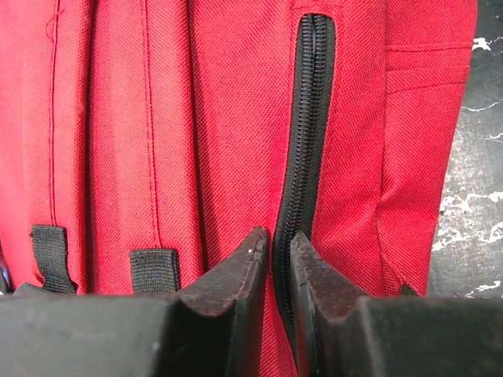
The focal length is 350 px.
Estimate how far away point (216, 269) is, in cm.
9.5
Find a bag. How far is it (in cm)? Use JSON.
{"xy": [191, 121], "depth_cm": 15.0}
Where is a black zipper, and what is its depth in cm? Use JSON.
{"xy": [316, 41], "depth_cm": 13.0}
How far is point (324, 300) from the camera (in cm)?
7.3
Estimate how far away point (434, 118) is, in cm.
15.4
